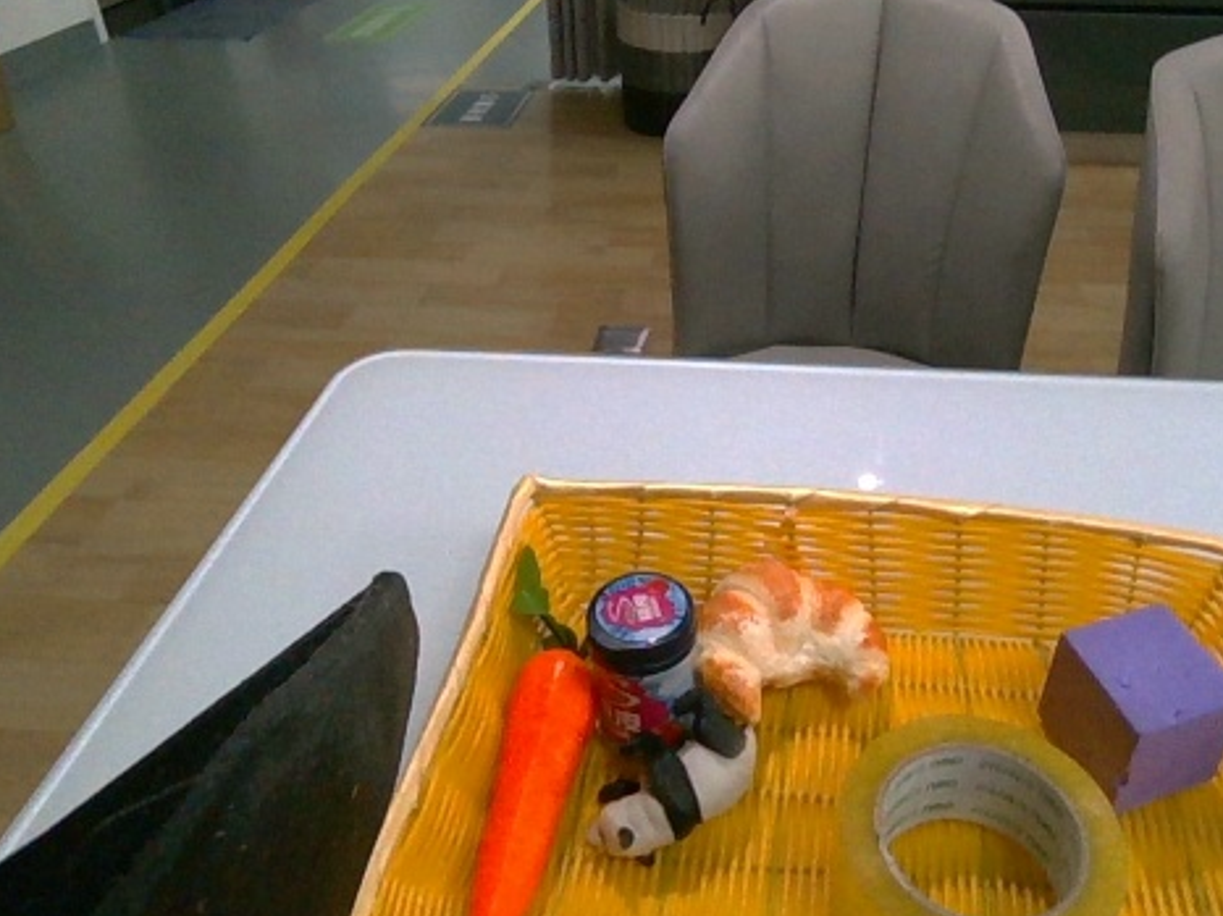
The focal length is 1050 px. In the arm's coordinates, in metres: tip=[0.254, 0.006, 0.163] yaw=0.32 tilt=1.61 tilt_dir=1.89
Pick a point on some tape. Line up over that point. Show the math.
Tape: at (990, 775)
Going straight down, the gripper lands: below the image
Offset right in the image: about 0.106 m
Offset up in the image: about 0.226 m
Image right, in the arm's axes = (cos(yaw), sin(yaw)) = (cos(0.32), sin(0.32)) = (0.949, 0.315)
Image up, in the arm's axes = (-sin(yaw), cos(yaw)) = (-0.315, 0.949)
Move = offset right * image right + offset up * image up = 0.106 * (0.949, 0.315) + 0.226 * (-0.315, 0.949) = (0.029, 0.248) m
Goal = tip + move = (0.254, 0.006) + (0.029, 0.248) = (0.283, 0.254) m
Distance to move = sqrt(0.029^2 + 0.248^2) = 0.250 m
Lined up before the move (within 0.02 m)? 0.250 >= 0.02, so no
